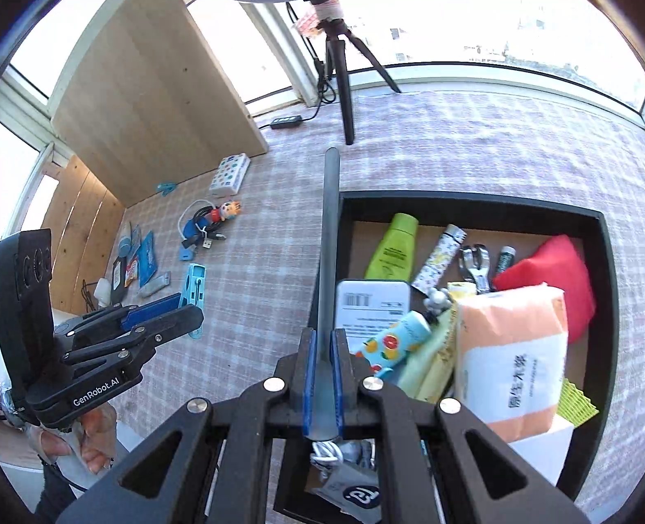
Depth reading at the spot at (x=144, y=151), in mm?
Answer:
370 millimeters.
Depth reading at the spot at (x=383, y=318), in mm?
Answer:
192 millimeters.
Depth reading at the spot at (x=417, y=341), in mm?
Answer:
163 millimeters.
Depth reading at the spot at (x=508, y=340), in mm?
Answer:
109 millimeters.
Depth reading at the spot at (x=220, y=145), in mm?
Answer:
362 millimeters.
